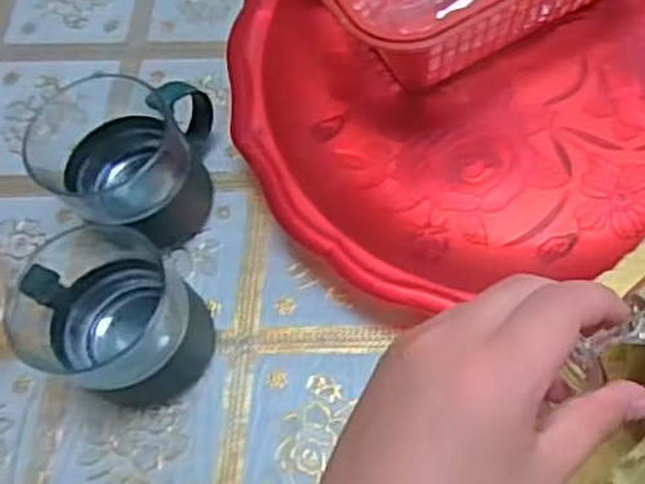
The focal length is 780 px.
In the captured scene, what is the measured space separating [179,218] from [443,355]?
271 millimetres

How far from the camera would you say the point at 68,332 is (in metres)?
0.436

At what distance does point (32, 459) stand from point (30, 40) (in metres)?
0.280

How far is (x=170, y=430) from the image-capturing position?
45.1 cm

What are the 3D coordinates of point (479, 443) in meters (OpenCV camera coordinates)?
(0.050, 0.063, 0.245)

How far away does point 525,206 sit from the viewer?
17.64 inches

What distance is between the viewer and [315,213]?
1.456 feet

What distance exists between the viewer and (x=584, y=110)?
467 mm

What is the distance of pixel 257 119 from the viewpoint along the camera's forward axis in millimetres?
471

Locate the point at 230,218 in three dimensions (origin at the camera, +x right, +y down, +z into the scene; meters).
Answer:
(-0.051, -0.015, 0.494)

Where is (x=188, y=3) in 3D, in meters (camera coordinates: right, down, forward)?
(-0.089, -0.167, 0.567)

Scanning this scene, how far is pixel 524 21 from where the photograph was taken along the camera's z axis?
46.9 centimetres

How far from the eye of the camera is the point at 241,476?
17.04 inches

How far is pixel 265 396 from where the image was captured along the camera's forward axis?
443mm

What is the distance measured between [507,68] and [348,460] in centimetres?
30.6

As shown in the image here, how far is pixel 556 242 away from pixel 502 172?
55mm

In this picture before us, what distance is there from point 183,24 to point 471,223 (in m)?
0.252
